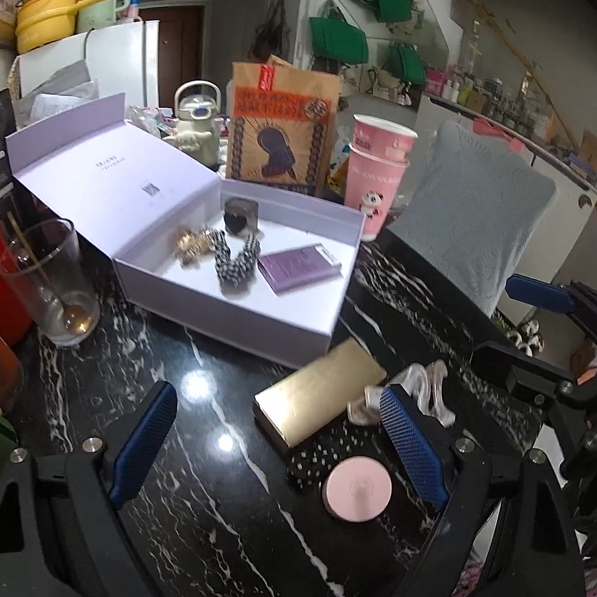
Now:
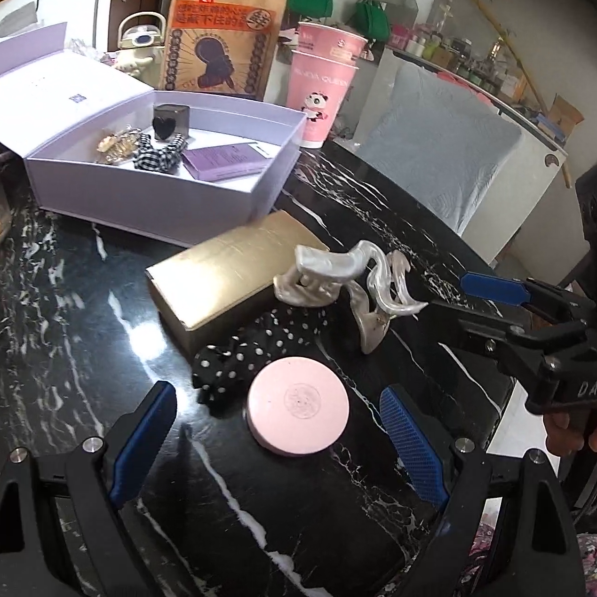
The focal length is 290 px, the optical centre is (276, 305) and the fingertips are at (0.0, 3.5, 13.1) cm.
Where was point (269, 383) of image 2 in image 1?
[340, 476]
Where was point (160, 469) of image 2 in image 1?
[257, 529]
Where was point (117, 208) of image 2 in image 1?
[207, 319]
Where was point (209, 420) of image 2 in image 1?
[296, 499]
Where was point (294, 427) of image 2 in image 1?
[353, 503]
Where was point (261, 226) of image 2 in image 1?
[336, 358]
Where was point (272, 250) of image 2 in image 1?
[345, 381]
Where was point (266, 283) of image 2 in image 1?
[342, 408]
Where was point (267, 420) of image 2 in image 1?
[336, 499]
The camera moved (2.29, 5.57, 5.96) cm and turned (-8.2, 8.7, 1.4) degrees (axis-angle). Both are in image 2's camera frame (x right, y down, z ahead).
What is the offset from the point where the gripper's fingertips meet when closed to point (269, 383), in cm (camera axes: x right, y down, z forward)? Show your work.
In image 1: (340, 476)
Lens distortion: too large to triangulate
Depth by eye: about 13.3 cm
Right of the camera = (x - centre x) * depth / focal length = (269 - 276) * 13.3 / 290 = -0.3 cm
Down from the camera = (y - centre y) * depth / focal length = (383 - 305) * 13.3 / 290 = 3.6 cm
Offset = (right, down, depth) - fingertips = (-0.3, 3.6, 13.3) - (0.0, 3.5, 13.1) = (-0.3, 0.1, 0.2) cm
Would closing now pinch that exact spot? yes
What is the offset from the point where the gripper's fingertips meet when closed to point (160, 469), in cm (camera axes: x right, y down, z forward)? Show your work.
In image 1: (257, 529)
Lens distortion: too large to triangulate
Depth by eye: about 11.8 cm
Right of the camera: about -5.7 cm
Down from the camera: about 8.1 cm
Offset = (right, down, depth) - fingertips = (-5.7, 8.1, 11.8) - (0.0, 3.5, 13.1) = (-5.7, 4.6, -1.3) cm
Would closing now pinch that exact spot? no
